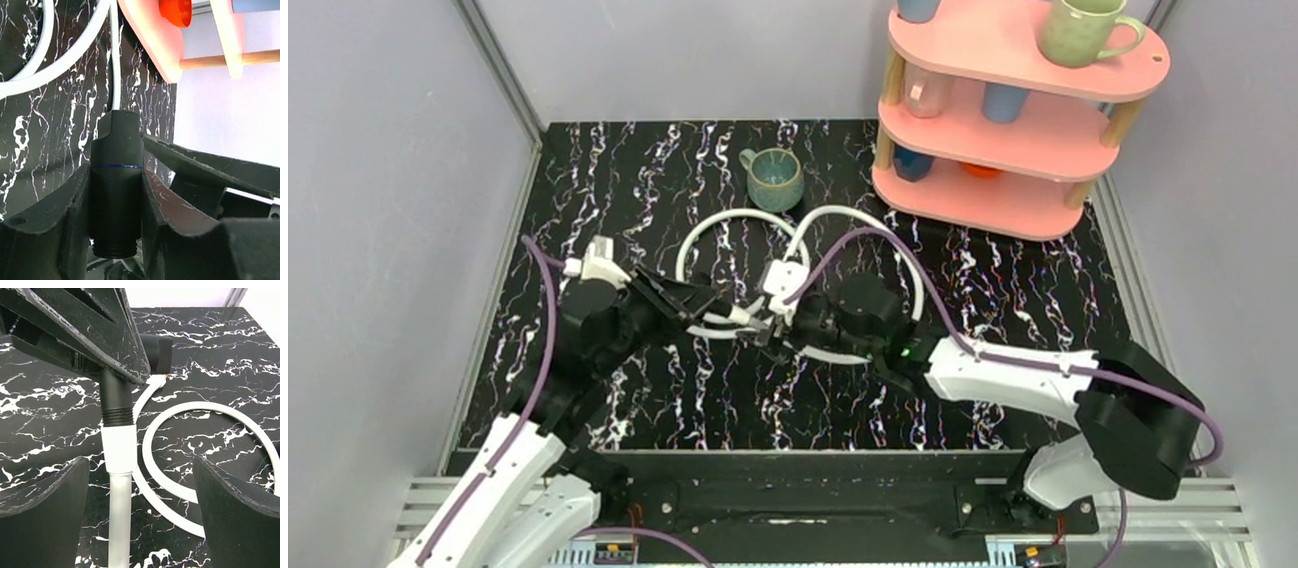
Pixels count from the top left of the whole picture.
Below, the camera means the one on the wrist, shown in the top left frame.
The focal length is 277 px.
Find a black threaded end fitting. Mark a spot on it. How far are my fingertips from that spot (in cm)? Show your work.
Where the fingertips would meet: at (115, 168), depth ~ 14.9 cm
Black threaded end fitting: at (115, 249), depth ~ 11.3 cm
Ahead = object depth - fingertip depth = 11.3 - 14.9 = -3.6 cm
Right of the fingertips ~ 0.0 cm
Down from the fingertips ~ 2.9 cm
Distance = sqrt(ahead**2 + right**2 + down**2) = sqrt((-3.6)**2 + 0.0**2 + 2.9**2) = 4.6 cm
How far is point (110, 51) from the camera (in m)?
0.533
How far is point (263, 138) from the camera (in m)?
0.773
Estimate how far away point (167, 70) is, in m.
0.719
